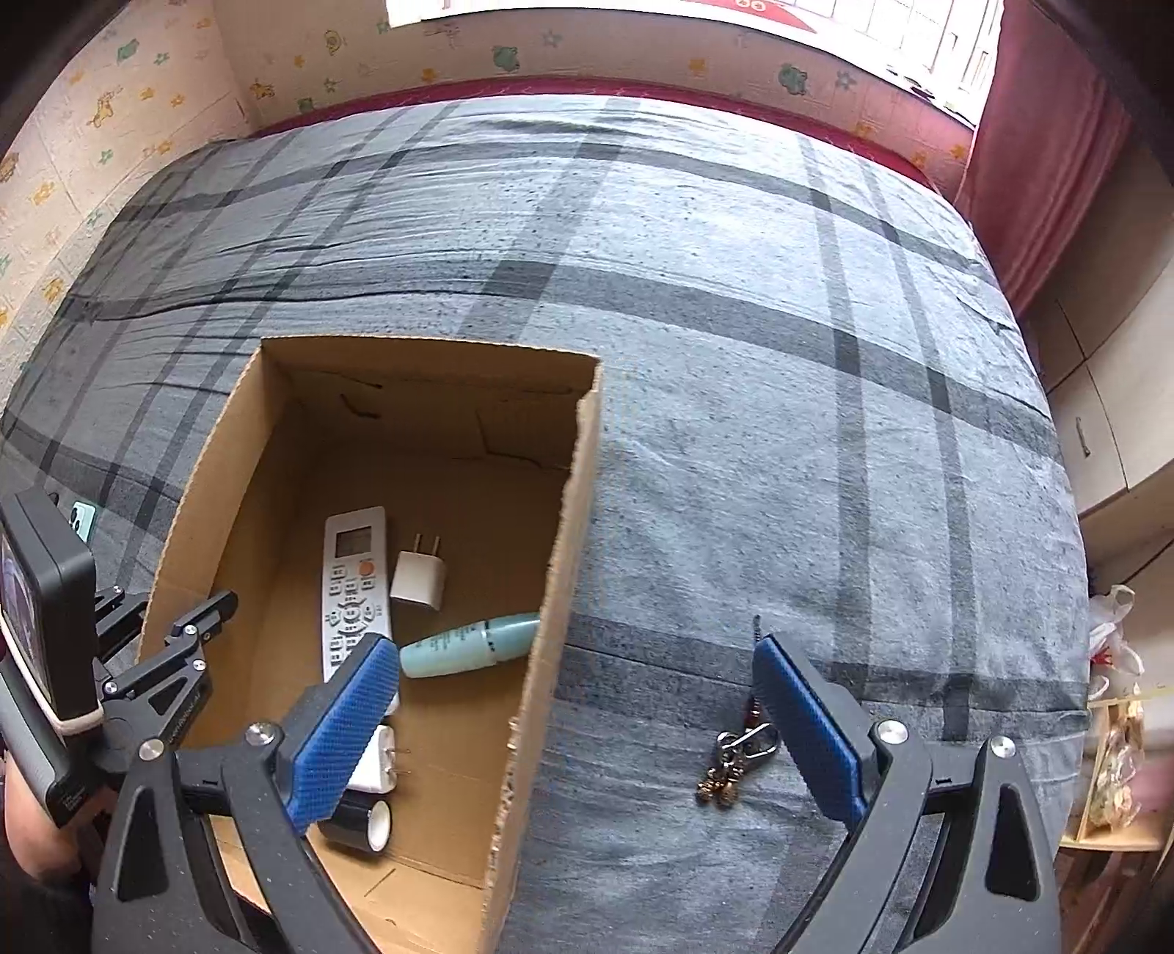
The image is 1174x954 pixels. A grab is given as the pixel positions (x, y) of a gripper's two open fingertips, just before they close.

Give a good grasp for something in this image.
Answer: [[386, 596], [466, 578]]

